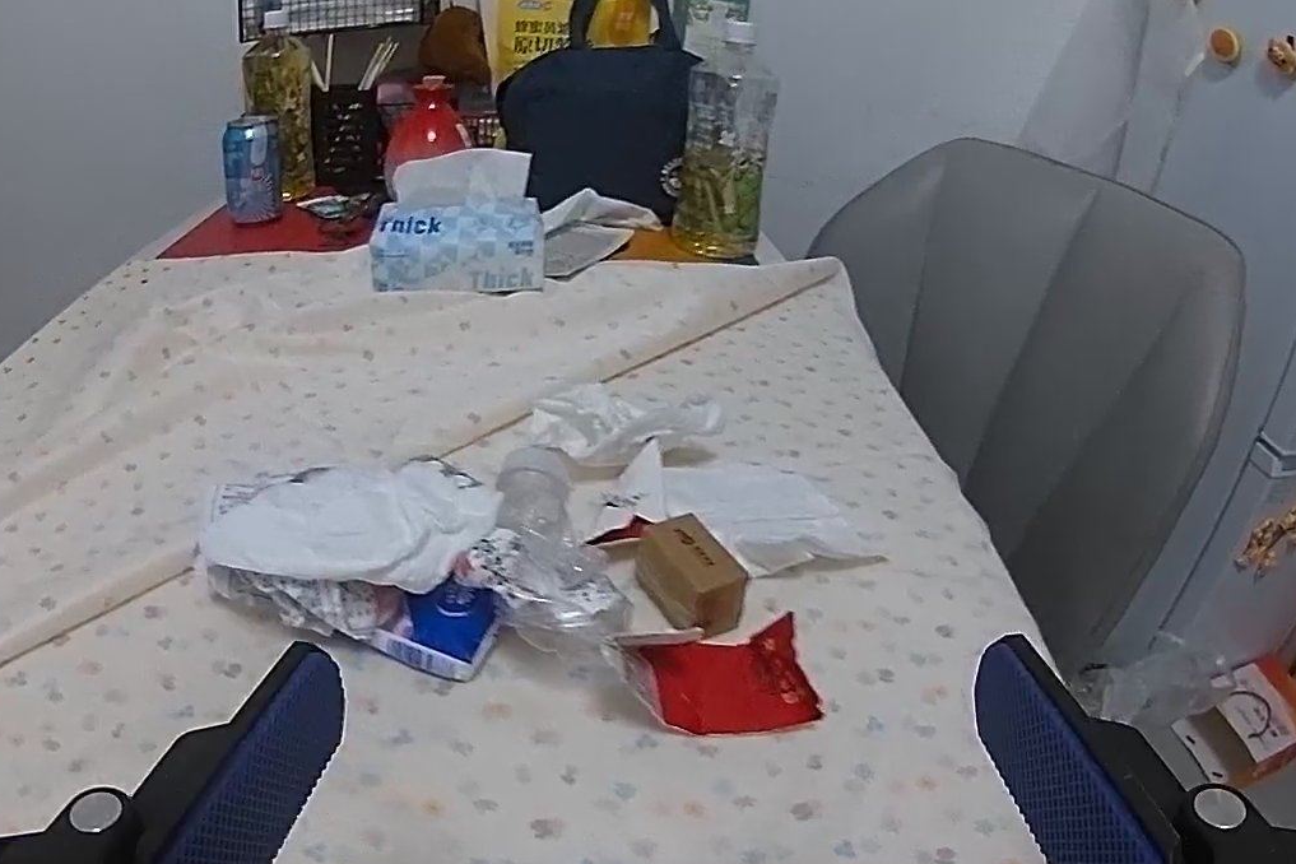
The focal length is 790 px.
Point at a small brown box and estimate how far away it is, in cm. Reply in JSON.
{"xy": [691, 586], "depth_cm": 30.6}
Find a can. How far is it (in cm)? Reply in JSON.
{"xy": [251, 168], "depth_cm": 71.9}
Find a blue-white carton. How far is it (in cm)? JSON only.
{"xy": [453, 631], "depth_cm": 28.9}
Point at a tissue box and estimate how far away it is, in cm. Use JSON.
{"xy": [459, 242], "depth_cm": 57.7}
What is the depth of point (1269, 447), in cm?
86.8
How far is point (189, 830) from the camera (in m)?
0.063
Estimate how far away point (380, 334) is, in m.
0.510
